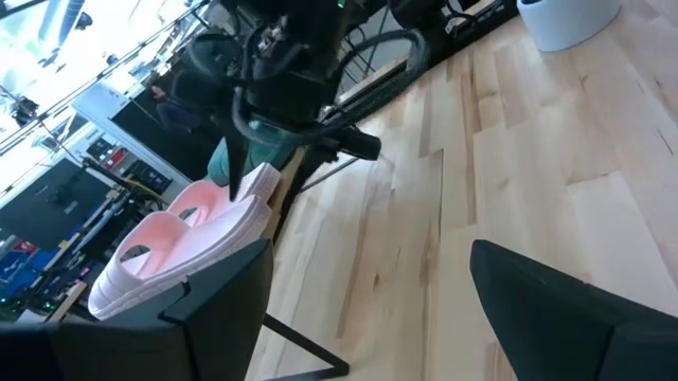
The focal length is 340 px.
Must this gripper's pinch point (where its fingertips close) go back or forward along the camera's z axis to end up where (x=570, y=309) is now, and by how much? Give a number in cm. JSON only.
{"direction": "back", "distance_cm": 4.3}

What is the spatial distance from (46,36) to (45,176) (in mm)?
2267

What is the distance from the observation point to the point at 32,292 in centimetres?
243.2

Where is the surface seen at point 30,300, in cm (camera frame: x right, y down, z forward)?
(-220.1, 75.2, 239.5)

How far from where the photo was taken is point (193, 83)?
0.923 ft

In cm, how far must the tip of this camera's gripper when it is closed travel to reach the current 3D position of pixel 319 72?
21.5

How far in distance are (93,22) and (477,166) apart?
5.156 meters

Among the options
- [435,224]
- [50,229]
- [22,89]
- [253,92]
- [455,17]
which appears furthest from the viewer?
[22,89]

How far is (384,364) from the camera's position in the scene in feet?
1.095

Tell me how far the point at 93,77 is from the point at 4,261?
7.546ft

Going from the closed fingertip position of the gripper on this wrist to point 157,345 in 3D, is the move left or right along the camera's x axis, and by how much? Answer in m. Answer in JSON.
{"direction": "left", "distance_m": 0.038}

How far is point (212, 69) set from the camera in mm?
285

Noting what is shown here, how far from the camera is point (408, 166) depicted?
0.526 m

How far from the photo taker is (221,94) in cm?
28.7

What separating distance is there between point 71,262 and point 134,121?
7.235ft

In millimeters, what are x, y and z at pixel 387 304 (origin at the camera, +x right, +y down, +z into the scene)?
(50, 123, 380)

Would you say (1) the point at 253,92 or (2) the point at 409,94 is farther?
(2) the point at 409,94

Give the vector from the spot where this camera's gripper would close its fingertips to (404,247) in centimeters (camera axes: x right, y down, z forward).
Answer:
(6.6, 4.6, 31.0)

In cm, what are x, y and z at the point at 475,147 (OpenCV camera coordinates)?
(17.4, -6.0, 44.9)

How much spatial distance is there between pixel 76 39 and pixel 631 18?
5.171 meters

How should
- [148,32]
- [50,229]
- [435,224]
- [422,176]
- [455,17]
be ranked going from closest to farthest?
[435,224] → [422,176] → [455,17] → [50,229] → [148,32]

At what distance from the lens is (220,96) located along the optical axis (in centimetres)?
28.8

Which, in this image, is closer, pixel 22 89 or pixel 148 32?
pixel 22 89

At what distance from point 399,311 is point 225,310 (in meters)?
0.318

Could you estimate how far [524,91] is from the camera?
453mm

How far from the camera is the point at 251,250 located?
0.315 feet

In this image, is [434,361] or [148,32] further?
[148,32]
